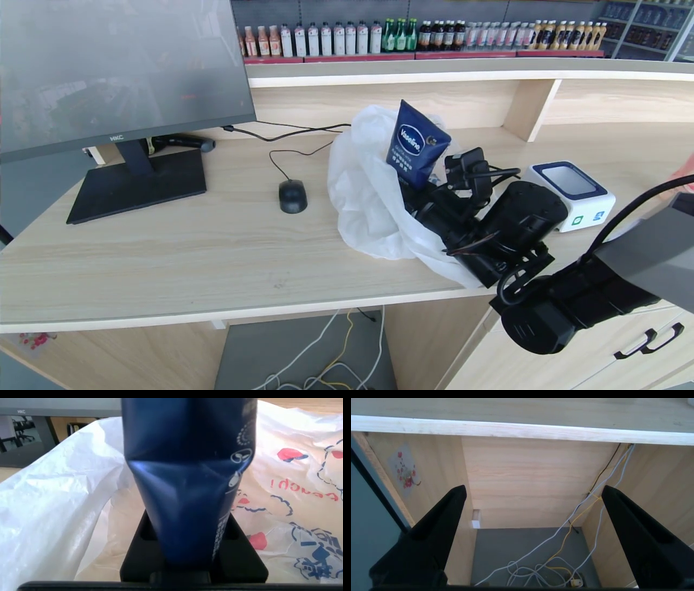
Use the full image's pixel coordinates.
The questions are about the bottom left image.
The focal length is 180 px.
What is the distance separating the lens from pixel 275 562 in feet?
0.618

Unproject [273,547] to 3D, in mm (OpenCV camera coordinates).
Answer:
(120, 62, 204)

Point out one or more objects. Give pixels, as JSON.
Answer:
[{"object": "tube", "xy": [187, 478]}]

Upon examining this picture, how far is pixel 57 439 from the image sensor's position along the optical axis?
0.491m

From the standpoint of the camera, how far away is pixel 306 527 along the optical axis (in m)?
0.182

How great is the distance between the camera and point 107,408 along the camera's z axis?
0.327 metres

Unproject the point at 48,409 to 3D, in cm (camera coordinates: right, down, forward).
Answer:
(-26.0, -17.9, 36.6)

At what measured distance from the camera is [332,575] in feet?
0.512

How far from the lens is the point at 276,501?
19.5cm

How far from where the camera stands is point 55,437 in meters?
0.489

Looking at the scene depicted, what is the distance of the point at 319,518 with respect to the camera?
172mm
